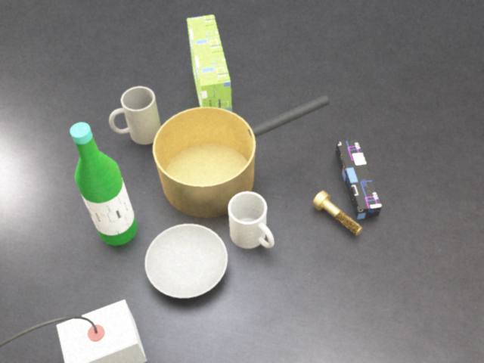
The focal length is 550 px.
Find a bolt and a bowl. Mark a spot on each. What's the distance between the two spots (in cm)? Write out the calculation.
Bolt: at (335, 212), depth ≈ 109.0 cm
Bowl: at (186, 260), depth ≈ 105.9 cm
Gap across the image ≈ 30.4 cm
Depth gap = 109.0 - 105.9 = 3.1 cm
Distance = √(gap across the image² + depth gap²) = √(30.4² + 3.1²) = 30.6 cm
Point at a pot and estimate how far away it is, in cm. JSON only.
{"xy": [212, 156], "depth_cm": 120.6}
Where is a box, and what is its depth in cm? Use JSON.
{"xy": [209, 63], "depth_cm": 114.0}
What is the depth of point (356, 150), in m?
1.166
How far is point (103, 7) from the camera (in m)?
1.520
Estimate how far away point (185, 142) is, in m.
1.202
